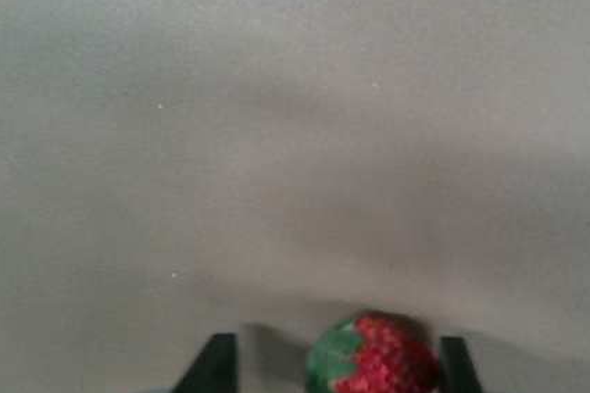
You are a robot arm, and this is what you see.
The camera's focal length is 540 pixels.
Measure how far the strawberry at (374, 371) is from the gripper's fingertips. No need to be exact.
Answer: About 1 in
